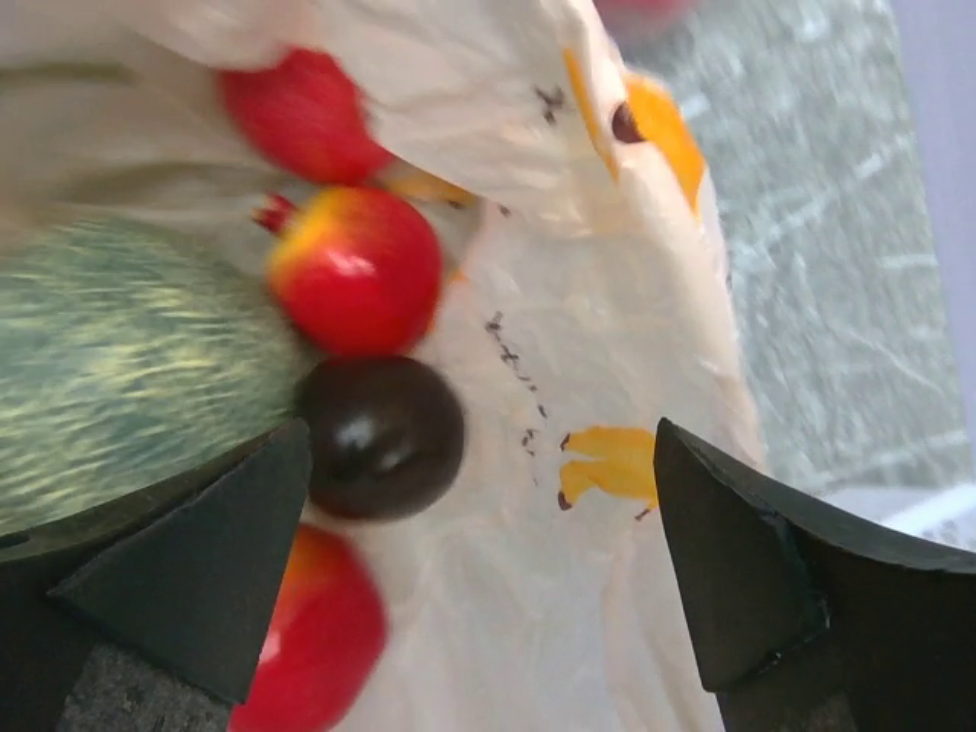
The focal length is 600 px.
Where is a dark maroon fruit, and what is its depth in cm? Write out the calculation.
Pixel: (383, 435)
Edges: (377, 356), (385, 521)
Apparent size = √((385 − 377)² + (521 − 356)²) = 165 px
Actual size ≈ 6.2 cm
Depth = focal length × actual size / apparent size = 600 × 6.2 / 165 = 22.5 cm
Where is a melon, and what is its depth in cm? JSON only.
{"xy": [139, 368], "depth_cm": 16.7}
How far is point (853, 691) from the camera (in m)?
0.067
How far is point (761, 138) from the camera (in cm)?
37.4
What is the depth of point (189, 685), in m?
0.094
